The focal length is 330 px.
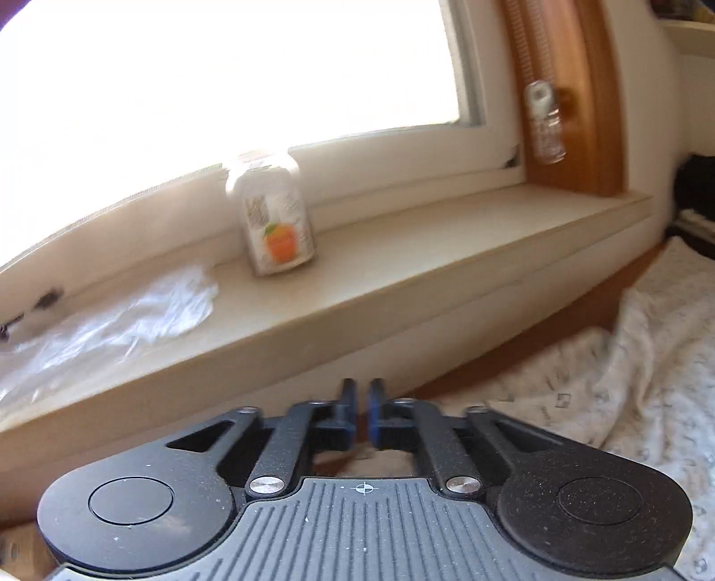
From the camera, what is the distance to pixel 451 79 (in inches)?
11.62

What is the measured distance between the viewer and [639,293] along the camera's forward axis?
0.922ft

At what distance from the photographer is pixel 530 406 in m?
0.201

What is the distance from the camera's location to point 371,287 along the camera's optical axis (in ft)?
0.529

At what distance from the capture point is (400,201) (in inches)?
11.60

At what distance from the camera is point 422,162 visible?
0.292 m

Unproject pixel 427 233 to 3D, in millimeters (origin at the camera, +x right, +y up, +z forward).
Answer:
(43, 50, 223)

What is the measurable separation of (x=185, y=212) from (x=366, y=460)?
215mm

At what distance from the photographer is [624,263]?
355 mm

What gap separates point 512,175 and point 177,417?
388mm

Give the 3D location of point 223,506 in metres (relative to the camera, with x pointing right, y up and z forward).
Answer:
(-0.025, -0.035, 0.048)

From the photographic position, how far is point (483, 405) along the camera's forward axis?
0.209 m

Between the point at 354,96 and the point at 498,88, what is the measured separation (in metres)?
0.164

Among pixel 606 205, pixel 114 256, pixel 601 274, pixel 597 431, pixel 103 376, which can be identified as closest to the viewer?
pixel 103 376

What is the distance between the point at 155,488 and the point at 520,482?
7.1 cm

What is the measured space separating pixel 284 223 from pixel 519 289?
19.7 centimetres

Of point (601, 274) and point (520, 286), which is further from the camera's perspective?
point (601, 274)

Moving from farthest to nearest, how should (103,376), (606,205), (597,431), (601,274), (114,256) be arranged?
1. (601,274)
2. (606,205)
3. (114,256)
4. (597,431)
5. (103,376)

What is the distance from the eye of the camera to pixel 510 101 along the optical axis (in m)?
0.302

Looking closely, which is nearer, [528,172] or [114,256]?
[114,256]

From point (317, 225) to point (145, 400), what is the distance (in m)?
0.190

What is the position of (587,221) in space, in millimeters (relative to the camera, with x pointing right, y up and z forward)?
(179, 69, 222)

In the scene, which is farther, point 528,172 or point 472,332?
point 528,172
